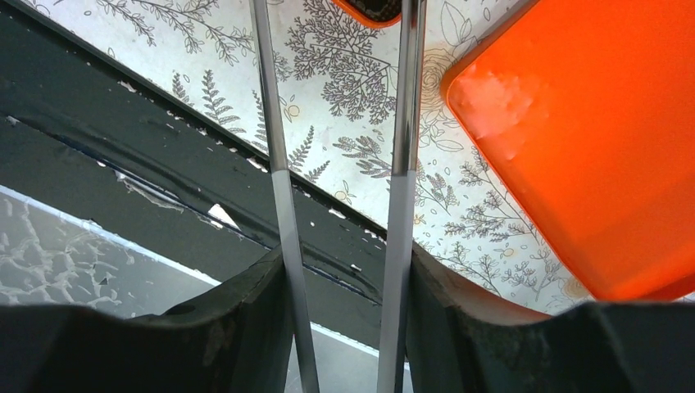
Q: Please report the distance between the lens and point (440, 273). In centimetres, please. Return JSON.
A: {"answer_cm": 10.1}
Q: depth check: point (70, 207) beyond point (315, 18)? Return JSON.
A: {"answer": true}
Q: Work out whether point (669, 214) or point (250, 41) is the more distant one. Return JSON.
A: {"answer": "point (669, 214)"}
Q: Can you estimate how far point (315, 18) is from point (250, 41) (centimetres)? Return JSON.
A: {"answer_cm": 4.1}
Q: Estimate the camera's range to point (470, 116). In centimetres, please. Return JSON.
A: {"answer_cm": 23.9}
